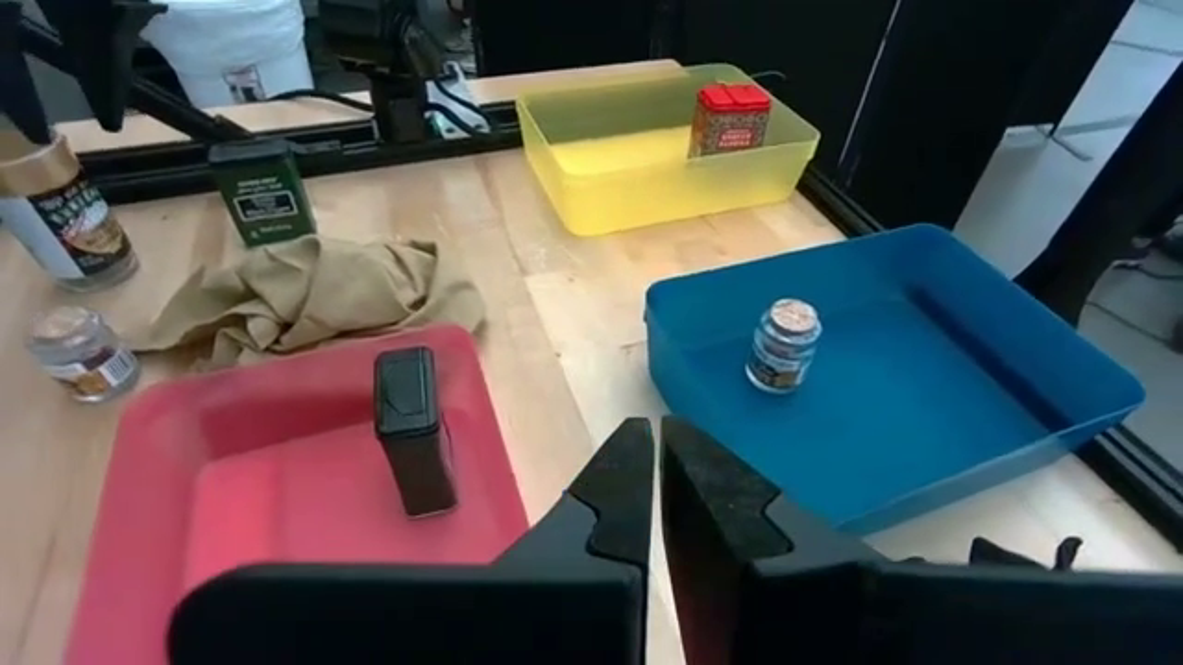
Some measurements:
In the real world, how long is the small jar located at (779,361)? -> Estimated 6.4 cm.
